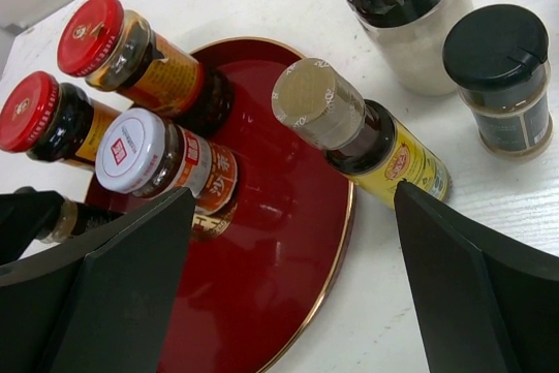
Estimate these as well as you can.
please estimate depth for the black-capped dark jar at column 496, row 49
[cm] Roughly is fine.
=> The distance between the lens and the black-capped dark jar at column 496, row 49 is 17 cm.
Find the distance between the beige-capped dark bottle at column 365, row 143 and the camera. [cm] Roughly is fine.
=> The camera sees the beige-capped dark bottle at column 365, row 143 at a depth of 17 cm.
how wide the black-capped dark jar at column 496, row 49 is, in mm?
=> In reality, the black-capped dark jar at column 496, row 49 is 41 mm wide.
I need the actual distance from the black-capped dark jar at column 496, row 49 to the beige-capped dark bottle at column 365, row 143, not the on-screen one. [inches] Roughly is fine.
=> The estimated distance from the beige-capped dark bottle at column 365, row 143 to the black-capped dark jar at column 496, row 49 is 3 in.
